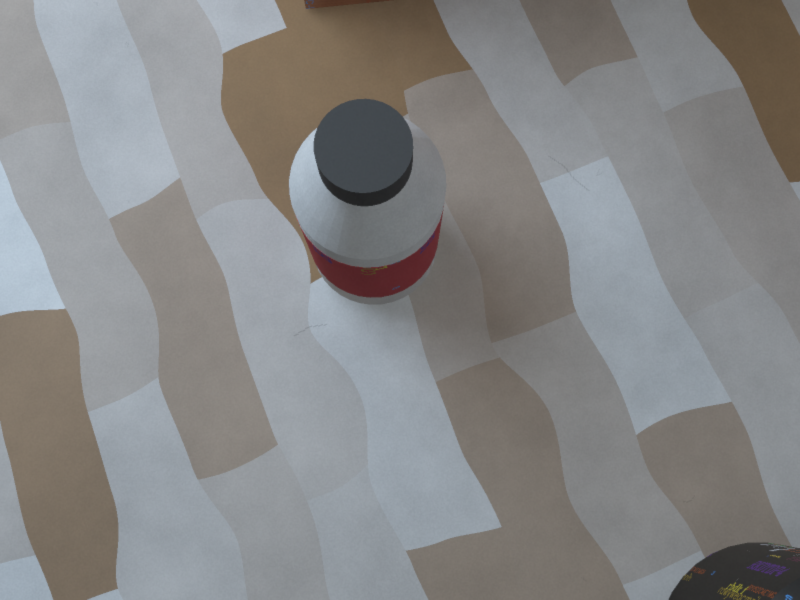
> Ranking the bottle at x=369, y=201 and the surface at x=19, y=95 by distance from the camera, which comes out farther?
The surface at x=19, y=95.
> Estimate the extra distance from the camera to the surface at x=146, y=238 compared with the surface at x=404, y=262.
Around 6.5 centimetres.
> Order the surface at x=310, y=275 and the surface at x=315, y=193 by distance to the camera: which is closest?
The surface at x=315, y=193.
